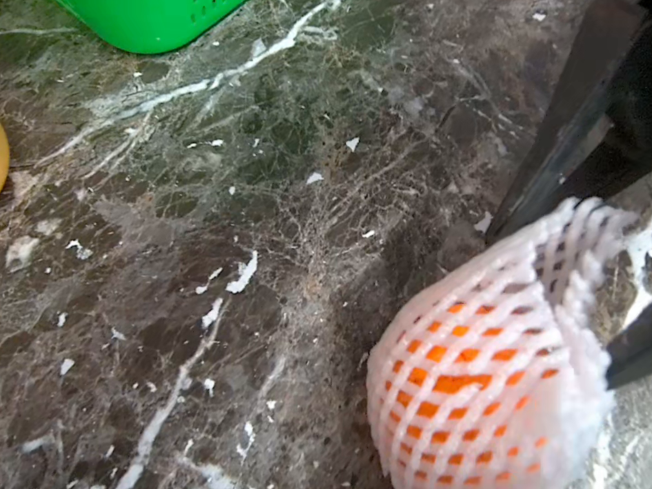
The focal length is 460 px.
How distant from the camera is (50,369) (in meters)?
0.204

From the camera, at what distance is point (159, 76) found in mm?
271

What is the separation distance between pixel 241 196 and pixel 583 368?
170 millimetres

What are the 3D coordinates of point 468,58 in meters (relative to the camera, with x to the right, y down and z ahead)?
(0.085, -0.102, 0.269)

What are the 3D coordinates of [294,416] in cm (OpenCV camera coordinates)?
(-1.2, 6.6, 18.9)

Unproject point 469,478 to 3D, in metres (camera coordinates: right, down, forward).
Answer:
(0.040, 0.060, 0.122)

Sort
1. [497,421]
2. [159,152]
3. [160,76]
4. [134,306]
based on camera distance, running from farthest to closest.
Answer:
[160,76] → [159,152] → [134,306] → [497,421]

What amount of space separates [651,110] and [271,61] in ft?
0.647

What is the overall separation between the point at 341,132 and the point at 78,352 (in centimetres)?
15.5

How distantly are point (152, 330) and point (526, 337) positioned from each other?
15.5 cm

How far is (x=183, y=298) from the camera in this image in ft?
0.702

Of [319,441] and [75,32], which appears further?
[75,32]

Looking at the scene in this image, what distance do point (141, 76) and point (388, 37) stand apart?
14.2cm

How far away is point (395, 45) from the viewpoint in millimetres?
276

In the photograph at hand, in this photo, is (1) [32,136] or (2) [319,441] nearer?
(2) [319,441]

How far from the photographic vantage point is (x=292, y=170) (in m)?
0.241

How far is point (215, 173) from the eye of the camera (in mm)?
242

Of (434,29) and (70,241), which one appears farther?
(434,29)

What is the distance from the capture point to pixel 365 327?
0.668 ft

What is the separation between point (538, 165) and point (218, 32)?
0.702ft

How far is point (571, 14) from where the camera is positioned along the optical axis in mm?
283

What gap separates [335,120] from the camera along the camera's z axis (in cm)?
25.4

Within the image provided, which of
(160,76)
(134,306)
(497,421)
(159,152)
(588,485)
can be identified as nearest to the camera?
(497,421)
